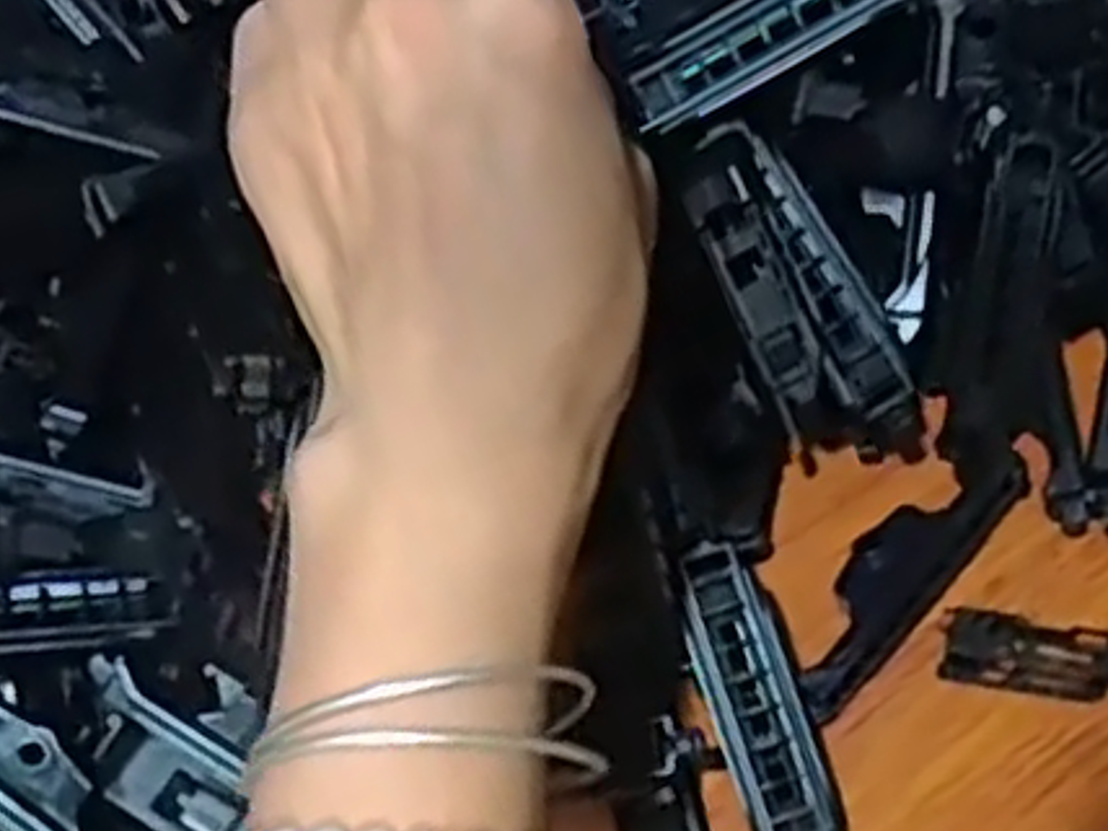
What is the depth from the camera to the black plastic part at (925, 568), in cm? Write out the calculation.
Edges: (1012, 451), (805, 696)
Actual span parallel to the image plane ~ 7.5 cm
Span in the image = sqrt((1012 - 805)**2 + (696 - 451)**2) = 321 px
Focal length ~ 1560 px
Depth = focal length * actual span / span in the image = 1560 * 7.5 / 321 = 36.4 cm
